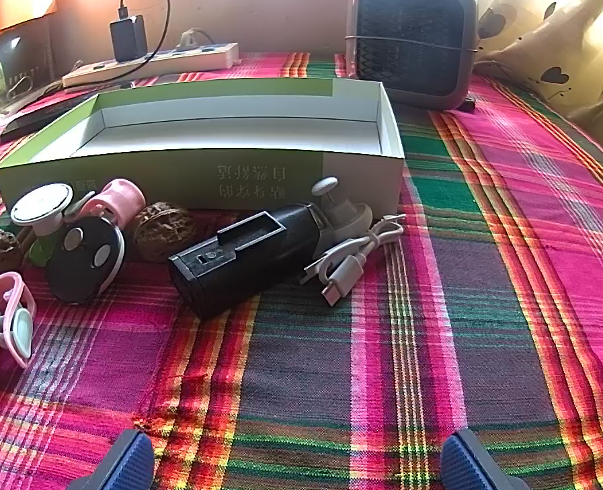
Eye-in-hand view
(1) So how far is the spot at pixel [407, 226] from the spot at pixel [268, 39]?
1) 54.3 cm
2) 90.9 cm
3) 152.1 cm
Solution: 1
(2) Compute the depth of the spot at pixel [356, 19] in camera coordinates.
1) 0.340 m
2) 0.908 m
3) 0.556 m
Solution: 1
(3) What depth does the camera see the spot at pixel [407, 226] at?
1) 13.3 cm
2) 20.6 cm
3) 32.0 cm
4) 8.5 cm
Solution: 2
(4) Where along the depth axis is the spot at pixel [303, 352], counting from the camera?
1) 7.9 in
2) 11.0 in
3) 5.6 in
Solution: 3
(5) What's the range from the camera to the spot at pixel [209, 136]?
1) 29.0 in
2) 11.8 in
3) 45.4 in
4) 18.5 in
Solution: 2
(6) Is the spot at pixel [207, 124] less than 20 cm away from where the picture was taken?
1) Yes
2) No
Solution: 2
